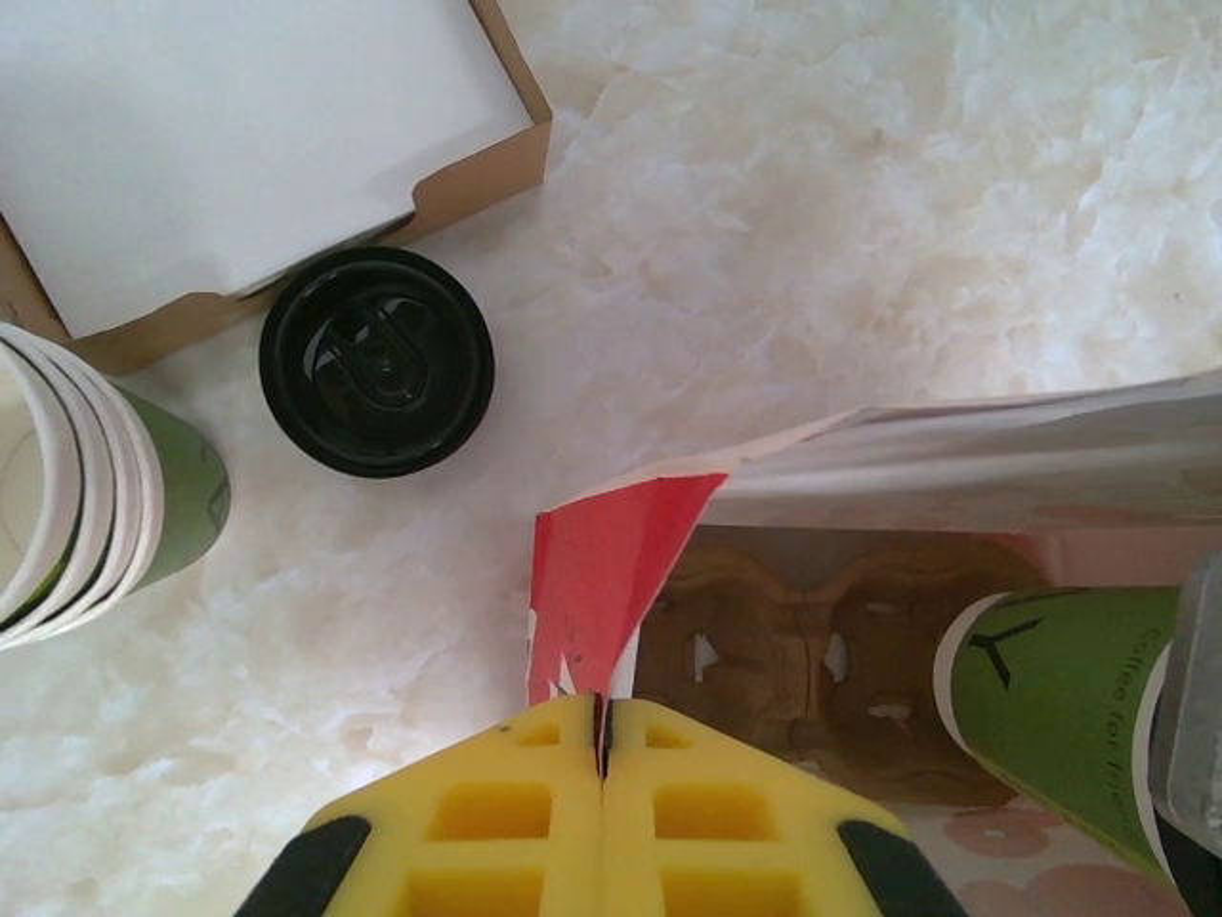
- One statement says the black lid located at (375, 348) is right of the image centre; another says it is left. Which should be rejected, the first or the second?
A: the second
B: the first
- B: the first
- For the black lid to be kept by the crop, which half of the frame should be trimmed off, left or right?
A: left
B: right
- B: right
